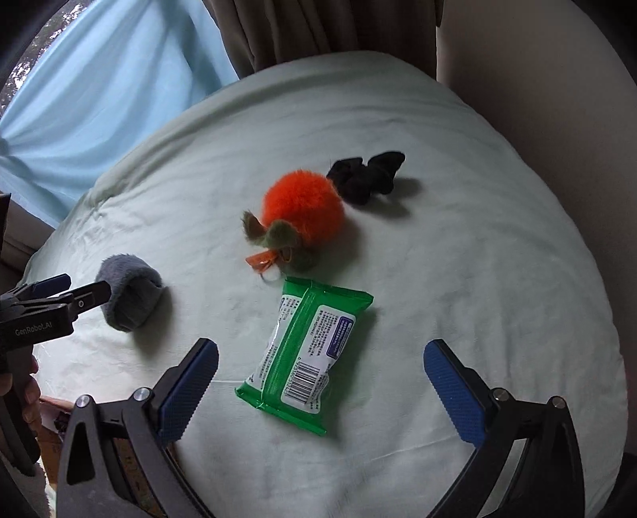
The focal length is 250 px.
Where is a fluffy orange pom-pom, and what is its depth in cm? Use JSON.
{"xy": [303, 198], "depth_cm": 17.6}
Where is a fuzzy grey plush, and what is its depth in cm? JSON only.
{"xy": [135, 285], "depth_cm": 19.9}
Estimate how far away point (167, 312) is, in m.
0.225
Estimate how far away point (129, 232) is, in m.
0.298
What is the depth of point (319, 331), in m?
0.159
